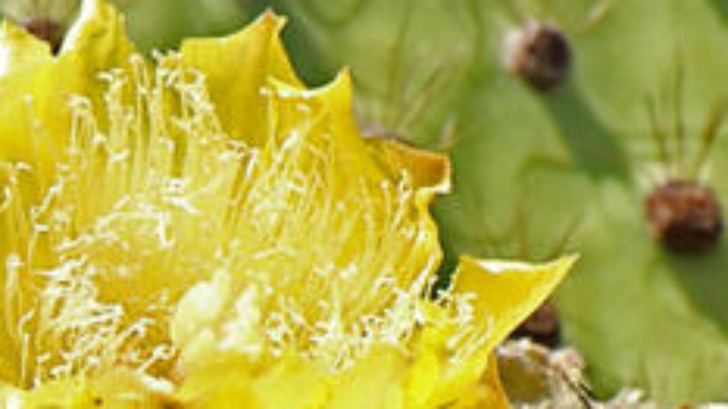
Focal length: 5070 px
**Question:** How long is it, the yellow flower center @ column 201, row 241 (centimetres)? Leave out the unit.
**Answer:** 3.3

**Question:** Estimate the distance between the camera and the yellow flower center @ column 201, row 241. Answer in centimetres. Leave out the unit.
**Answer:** 39.4

